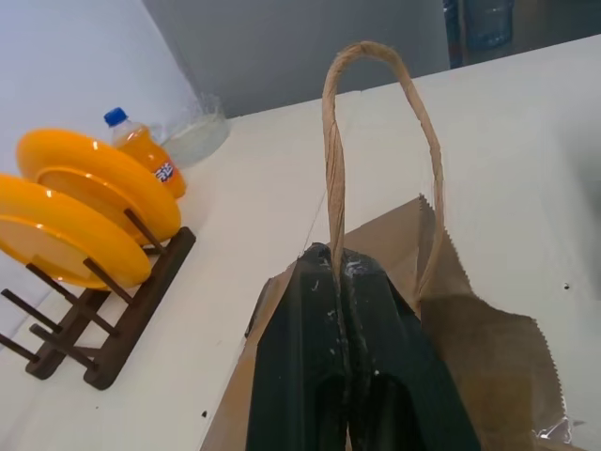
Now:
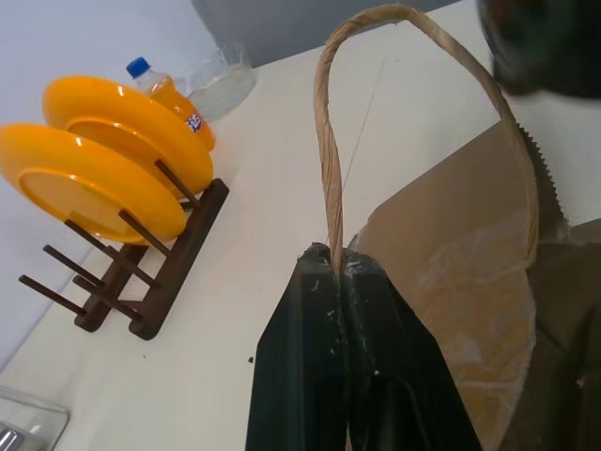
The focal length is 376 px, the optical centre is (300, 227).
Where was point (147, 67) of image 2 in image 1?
[125, 117]
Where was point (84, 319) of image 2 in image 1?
[35, 366]
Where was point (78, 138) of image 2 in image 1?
[48, 190]
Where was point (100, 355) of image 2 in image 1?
[49, 406]
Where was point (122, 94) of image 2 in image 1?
[96, 148]
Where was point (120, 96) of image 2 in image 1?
[94, 149]
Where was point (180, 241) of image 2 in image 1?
[144, 288]
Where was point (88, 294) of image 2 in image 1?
[42, 341]
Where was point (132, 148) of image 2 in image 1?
[102, 197]
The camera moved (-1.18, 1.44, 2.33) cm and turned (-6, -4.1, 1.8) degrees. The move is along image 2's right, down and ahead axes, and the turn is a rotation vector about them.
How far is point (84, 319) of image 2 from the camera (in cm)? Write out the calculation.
In image 1: (35, 366)
Lens distortion: small
Without the rotation = (35, 366) rotated by (6, 4.1, -1.8) degrees = (84, 325)
Disparity in y = 325 - 319 = 6 px, too small to triangulate
Depth by eye ≈ 40.7 cm
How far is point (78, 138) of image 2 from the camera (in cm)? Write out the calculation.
In image 1: (48, 190)
Lens distortion: small
Without the rotation = (48, 190) rotated by (6, 4.1, -1.8) degrees = (80, 160)
Disparity in y = 160 - 138 = 22 px
Pixels from centre = 160 - 227 = -67 px
Depth = (focal length × move down - pixels from centre × move ahead) / disparity = (376 × 1.44 - (-67) × 2.33) / 22 = (541.44 - (-156.11)) / 22 = 697.55 / 22 = 31.7 cm
